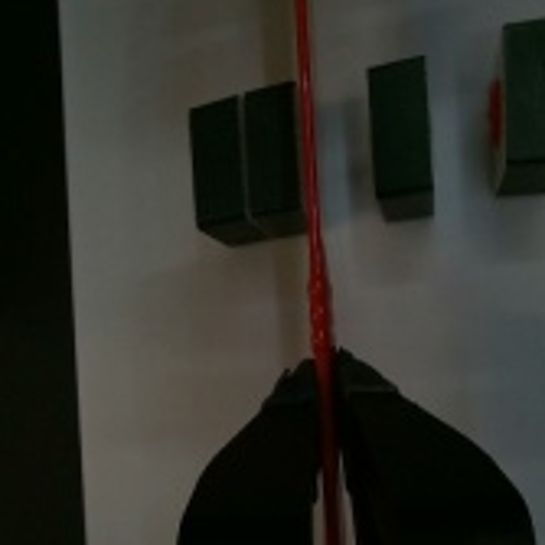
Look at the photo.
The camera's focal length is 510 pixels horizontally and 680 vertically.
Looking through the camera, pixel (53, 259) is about 26.3 cm away.
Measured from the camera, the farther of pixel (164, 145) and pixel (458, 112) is pixel (164, 145).
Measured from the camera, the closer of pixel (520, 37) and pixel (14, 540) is pixel (520, 37).
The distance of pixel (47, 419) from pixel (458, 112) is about 21.9 cm.
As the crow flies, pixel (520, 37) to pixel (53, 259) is 22.1 cm.
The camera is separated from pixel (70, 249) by 26.0 cm.
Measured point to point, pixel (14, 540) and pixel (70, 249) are 11.2 cm apart.
